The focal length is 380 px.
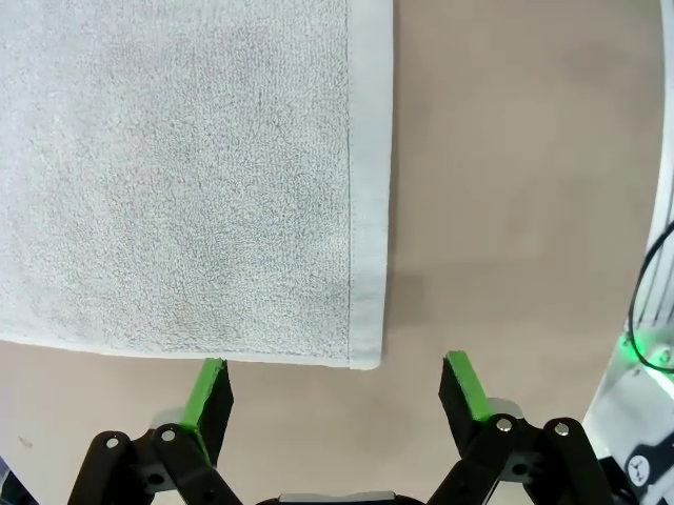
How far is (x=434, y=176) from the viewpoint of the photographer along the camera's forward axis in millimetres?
154

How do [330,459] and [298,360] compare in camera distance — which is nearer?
[298,360]

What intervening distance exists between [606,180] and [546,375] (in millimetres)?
115

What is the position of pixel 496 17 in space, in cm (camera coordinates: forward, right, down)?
(12.6, 6.6, -10.0)

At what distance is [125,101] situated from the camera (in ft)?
0.471

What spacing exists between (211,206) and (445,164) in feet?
0.337

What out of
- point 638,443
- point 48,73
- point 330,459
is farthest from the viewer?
point 638,443

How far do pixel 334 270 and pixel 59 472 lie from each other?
36.9cm

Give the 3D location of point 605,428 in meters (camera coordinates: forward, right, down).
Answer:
(0.355, 0.332, 0.210)

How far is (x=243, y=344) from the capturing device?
0.623 ft

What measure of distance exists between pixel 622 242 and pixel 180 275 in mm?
227

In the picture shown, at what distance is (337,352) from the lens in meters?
0.189

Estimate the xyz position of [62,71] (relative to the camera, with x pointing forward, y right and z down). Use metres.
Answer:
(0.136, -0.133, -0.092)

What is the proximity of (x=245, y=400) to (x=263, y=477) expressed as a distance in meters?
0.078

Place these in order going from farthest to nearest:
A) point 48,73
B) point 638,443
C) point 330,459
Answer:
1. point 638,443
2. point 330,459
3. point 48,73

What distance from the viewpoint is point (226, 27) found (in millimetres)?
132

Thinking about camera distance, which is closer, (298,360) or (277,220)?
(277,220)

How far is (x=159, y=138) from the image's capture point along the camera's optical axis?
0.150 m

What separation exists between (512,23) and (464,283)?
120 mm

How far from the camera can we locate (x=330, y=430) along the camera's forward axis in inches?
8.38

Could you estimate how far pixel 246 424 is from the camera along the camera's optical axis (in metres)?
0.214

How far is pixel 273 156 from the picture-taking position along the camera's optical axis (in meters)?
0.153

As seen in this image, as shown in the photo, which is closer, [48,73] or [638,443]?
[48,73]
